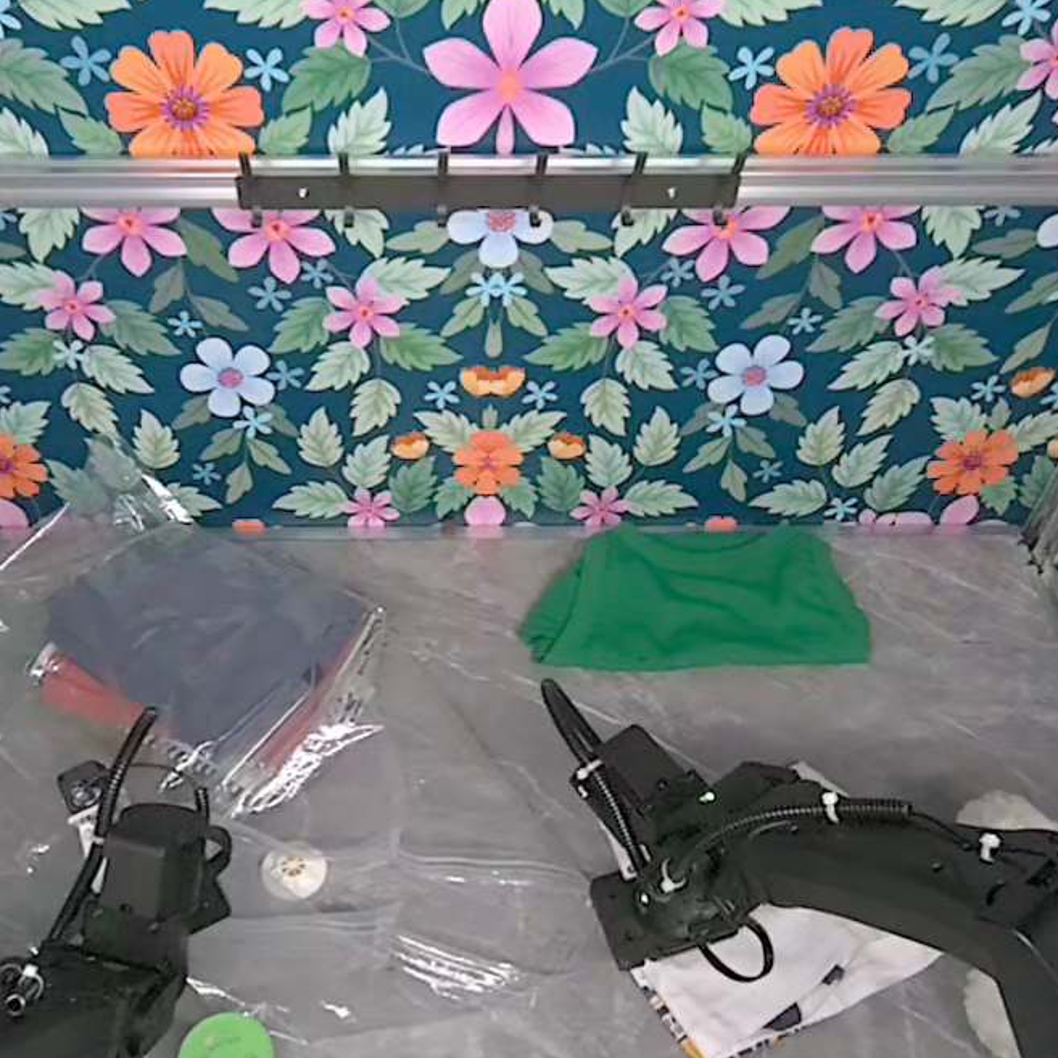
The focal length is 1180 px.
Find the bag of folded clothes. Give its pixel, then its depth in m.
(250, 657), 1.024 m
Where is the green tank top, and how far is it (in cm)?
(630, 609), 113.1 cm
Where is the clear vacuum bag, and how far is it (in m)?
(437, 880), 0.903 m
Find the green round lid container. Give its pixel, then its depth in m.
(226, 1057), 0.836 m
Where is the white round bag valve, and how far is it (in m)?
(292, 873), 0.964 m
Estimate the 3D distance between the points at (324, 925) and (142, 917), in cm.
19.9
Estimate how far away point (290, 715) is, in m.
0.962
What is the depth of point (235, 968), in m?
0.928
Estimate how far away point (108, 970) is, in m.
0.695
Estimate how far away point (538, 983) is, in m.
0.921
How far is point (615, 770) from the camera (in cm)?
76.6
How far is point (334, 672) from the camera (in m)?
1.039
